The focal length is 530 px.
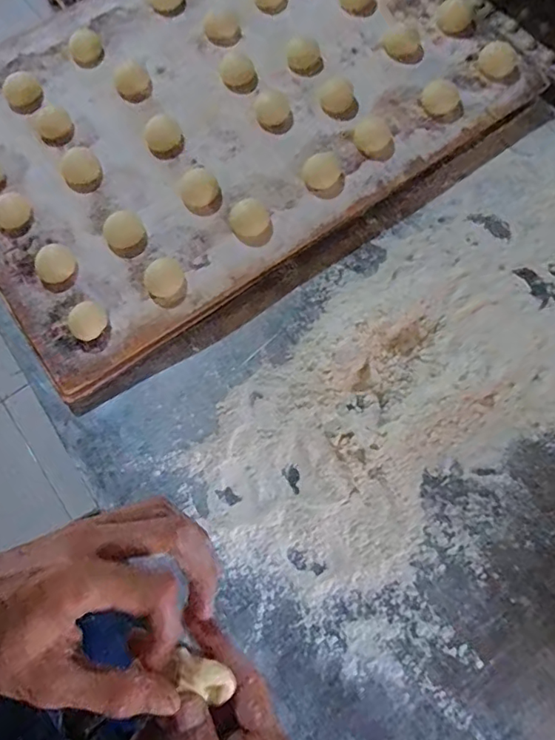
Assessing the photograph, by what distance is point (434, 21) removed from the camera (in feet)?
1.965

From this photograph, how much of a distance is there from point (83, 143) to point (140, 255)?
0.486 ft

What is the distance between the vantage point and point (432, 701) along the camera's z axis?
43.0 cm

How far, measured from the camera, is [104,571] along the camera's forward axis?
24.5 centimetres

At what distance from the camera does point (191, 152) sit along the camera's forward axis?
54.5 centimetres

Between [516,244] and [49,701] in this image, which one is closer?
[49,701]

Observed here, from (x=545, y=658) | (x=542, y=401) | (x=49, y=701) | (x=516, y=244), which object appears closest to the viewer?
(x=49, y=701)

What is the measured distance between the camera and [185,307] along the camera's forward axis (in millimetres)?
497

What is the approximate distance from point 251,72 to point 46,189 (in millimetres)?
258

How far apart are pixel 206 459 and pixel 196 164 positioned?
302 mm

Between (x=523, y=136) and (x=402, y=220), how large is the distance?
173mm

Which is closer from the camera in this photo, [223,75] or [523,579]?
[523,579]

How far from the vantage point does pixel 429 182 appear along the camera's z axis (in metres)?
0.577

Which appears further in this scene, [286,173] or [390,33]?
[390,33]

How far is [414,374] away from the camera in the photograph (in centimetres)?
50.7

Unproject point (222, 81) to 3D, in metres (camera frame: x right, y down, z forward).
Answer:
(-0.061, -0.318, 0.569)

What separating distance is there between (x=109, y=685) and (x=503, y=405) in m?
0.393

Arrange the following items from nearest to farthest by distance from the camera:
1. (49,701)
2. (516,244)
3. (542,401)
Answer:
1. (49,701)
2. (542,401)
3. (516,244)

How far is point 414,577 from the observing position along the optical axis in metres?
0.457

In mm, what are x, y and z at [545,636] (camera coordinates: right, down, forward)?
(210, 210, 446)

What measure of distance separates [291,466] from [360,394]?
0.304ft

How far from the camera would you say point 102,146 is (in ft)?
1.784

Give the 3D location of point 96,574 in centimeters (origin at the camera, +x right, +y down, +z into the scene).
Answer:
(-8.4, 9.4, 24.3)
